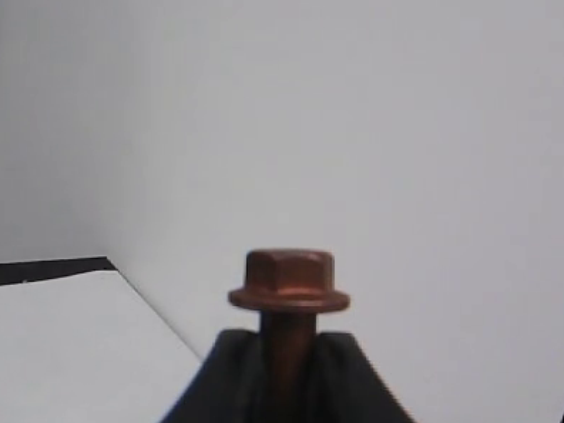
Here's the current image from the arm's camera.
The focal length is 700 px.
[request] Let me know the depth of the surface at [160, 392].
A: 205 mm
B: 758 mm
C: 106 mm
D: 394 mm
[reply] B: 758 mm
[request] I need to know which of the surface at [298, 275] and the surface at [298, 184] is farther from the camera.
A: the surface at [298, 275]
B: the surface at [298, 184]
[reply] B: the surface at [298, 184]
[request] camera to the surface at [241, 59] distance pls
A: 2733 mm
B: 4994 mm
C: 1495 mm
D: 818 mm
[reply] D: 818 mm
[request] How far away does the surface at [389, 306] sit from the point where this was shot?
A: 756 mm
B: 73 mm
C: 160 mm
D: 347 mm
[reply] A: 756 mm
[request] Can you see whether the surface at [557, 220] or the surface at [264, 54] is farther from the camera?
A: the surface at [557, 220]
B: the surface at [264, 54]
[reply] B: the surface at [264, 54]
